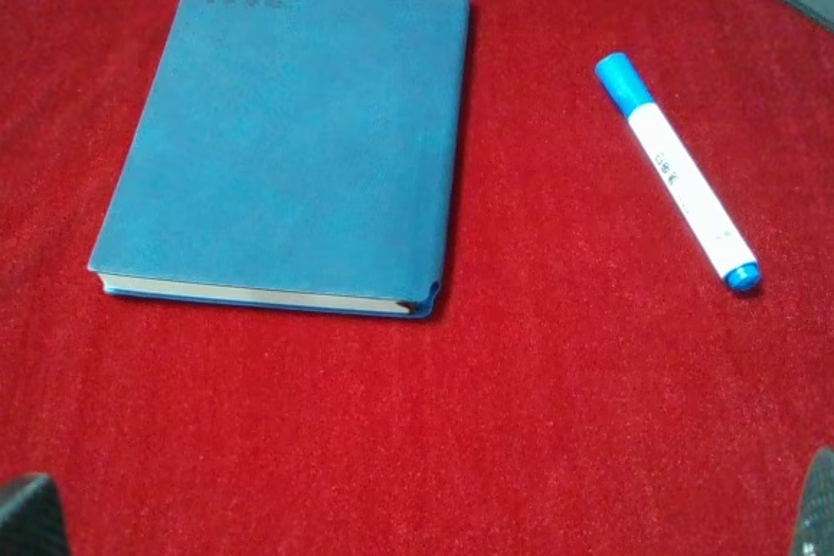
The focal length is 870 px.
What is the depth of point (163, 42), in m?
0.471
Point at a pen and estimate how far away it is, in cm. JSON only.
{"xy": [707, 218], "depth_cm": 38.7}
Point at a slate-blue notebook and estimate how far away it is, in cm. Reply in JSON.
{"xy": [284, 182], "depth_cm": 40.1}
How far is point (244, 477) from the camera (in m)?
0.345
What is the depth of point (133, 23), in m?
0.478
